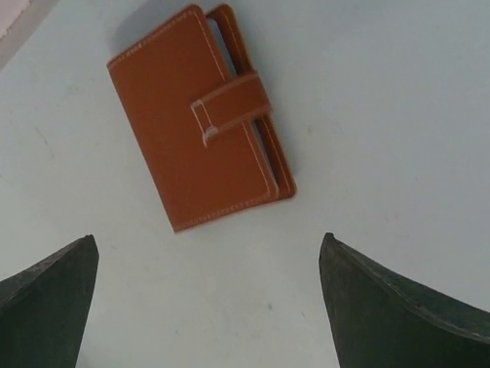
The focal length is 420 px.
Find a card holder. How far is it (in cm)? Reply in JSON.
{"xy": [194, 100], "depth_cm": 21.9}
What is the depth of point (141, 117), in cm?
23.4
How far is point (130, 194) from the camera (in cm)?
27.2
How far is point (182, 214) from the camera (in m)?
0.24
